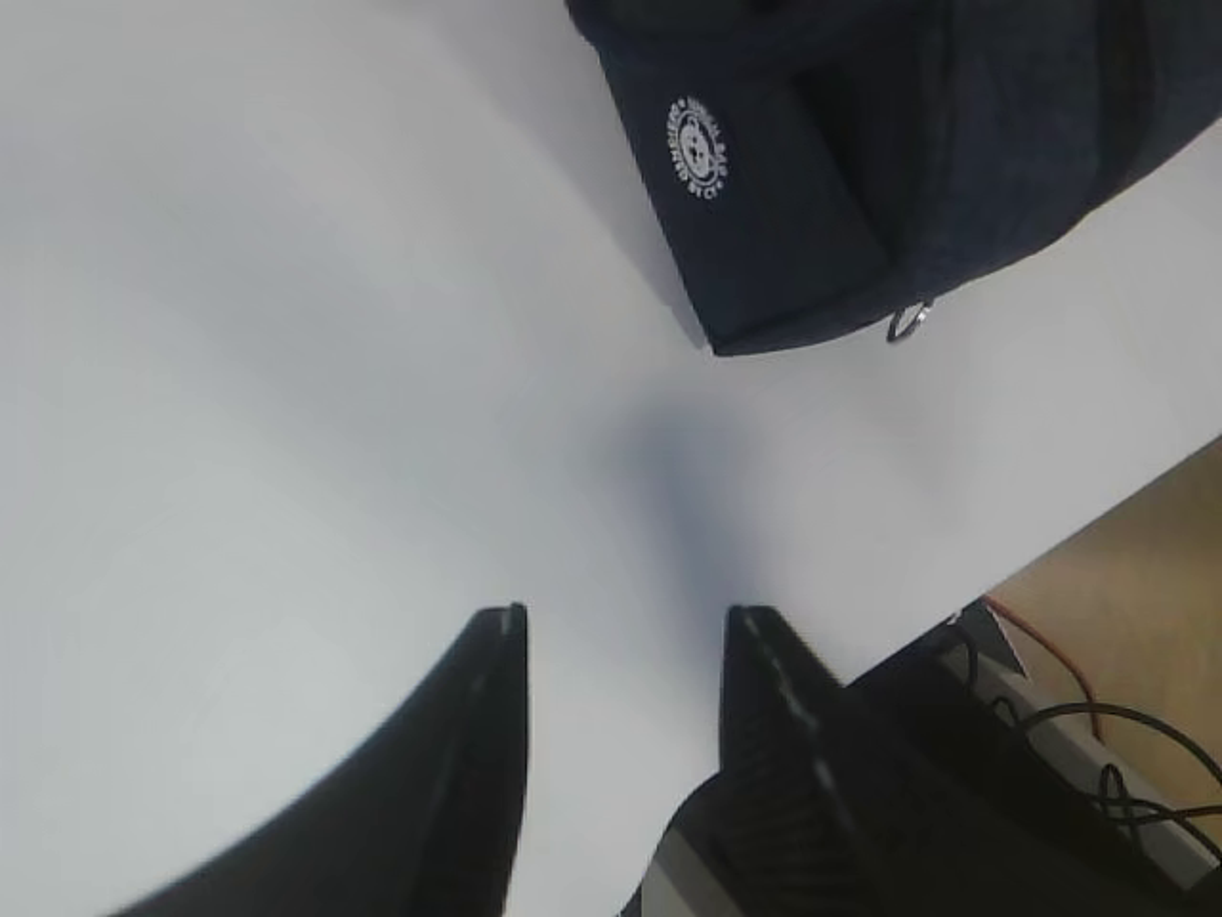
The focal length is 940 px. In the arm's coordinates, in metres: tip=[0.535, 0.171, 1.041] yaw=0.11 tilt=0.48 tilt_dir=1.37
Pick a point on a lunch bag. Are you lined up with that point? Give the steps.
Lunch bag: pixel (860, 172)
Going straight down, the gripper lands at: (522, 571)
Gap right in the image: about 0.083 m
Gap up in the image: about 0.116 m
Image right, in the arm's axes = (cos(yaw), sin(yaw)) = (cos(0.11), sin(0.11)) = (0.994, 0.110)
Image up, in the arm's axes = (-sin(yaw), cos(yaw)) = (-0.110, 0.994)
Move = gap right * image right + gap up * image up = 0.083 * (0.994, 0.110) + 0.116 * (-0.110, 0.994) = (0.070, 0.124) m
Goal = tip + move = (0.535, 0.171) + (0.070, 0.124) = (0.605, 0.295) m
Distance to move = sqrt(0.070^2 + 0.124^2) = 0.142 m
Lined up (within 0.02 m)? 0.142 >= 0.02, so no
